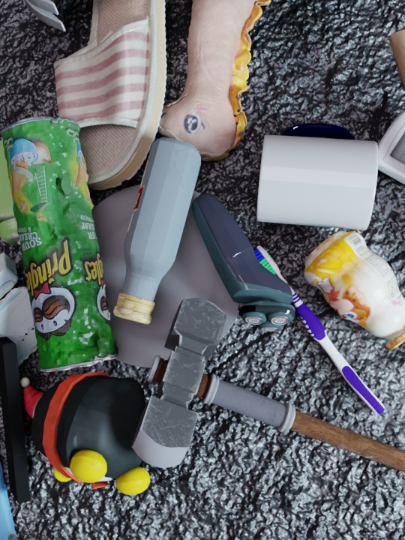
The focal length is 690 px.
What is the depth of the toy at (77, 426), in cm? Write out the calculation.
Edges: (24, 407), (145, 407)
Real size across the view ≈ 10.9 cm
Apparent size = 145 - 24 = 121 px
Distance = focal length · real size / apparent size = 690 · 10.9 / 121 = 62.2 cm
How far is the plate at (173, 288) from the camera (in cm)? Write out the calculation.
Edges: (101, 201), (167, 359)
Real size across the view ≈ 16.4 cm
Apparent size = √((167 - 101)² + (359 - 201)²) = 171 px
Distance = focal length · real size / apparent size = 690 · 16.4 / 171 = 66.2 cm
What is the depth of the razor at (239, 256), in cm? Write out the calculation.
Edges: (192, 201), (289, 321)
Real size across the view ≈ 14.0 cm
Apparent size = √((289 - 192)² + (321 - 201)²) = 154 px
Distance = focal length · real size / apparent size = 690 · 14.0 / 154 = 62.7 cm
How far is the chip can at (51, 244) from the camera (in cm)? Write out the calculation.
Edges: (38, 117), (78, 367)
Real size across the view ≈ 22.8 cm
Apparent size = √((78 - 38)² + (367 - 117)²) = 253 px
Distance = focal length · real size / apparent size = 690 · 22.8 / 253 = 62.2 cm
